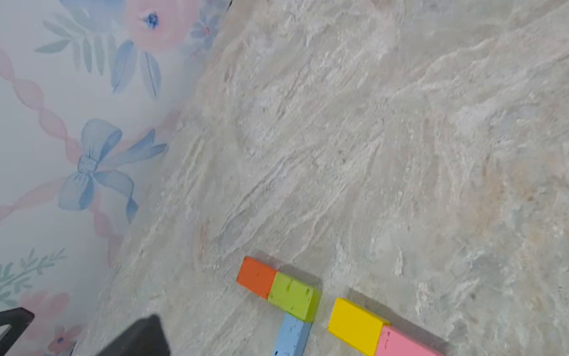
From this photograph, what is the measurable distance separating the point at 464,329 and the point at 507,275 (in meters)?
0.057

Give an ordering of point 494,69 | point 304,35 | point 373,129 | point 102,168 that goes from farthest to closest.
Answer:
point 102,168
point 304,35
point 373,129
point 494,69

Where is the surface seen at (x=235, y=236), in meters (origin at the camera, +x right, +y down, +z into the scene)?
(-0.055, 0.065, 0.628)

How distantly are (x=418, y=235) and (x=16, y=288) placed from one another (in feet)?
2.125

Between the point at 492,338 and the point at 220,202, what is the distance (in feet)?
1.346

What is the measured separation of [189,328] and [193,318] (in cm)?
1.2

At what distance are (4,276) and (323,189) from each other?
52.5 centimetres

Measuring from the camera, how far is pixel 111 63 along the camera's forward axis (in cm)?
80.5

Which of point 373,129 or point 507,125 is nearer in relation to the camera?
point 507,125

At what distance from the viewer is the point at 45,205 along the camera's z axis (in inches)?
31.71

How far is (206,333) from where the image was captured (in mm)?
613

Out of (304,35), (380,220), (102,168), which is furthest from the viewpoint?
(102,168)

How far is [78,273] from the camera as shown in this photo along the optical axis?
862mm

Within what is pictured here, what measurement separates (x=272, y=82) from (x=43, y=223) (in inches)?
16.39

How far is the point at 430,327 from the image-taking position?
406 mm

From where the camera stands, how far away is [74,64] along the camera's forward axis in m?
0.776

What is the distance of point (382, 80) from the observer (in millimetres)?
518

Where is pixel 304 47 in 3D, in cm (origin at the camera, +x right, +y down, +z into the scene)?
(3.0, -17.9, 64.0)

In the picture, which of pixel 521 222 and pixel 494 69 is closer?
pixel 521 222

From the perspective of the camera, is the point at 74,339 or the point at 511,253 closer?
the point at 511,253

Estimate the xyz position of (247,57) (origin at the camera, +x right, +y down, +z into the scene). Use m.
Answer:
(-0.057, -0.184, 0.734)

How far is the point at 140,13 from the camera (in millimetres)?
811

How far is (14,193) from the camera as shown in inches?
30.62
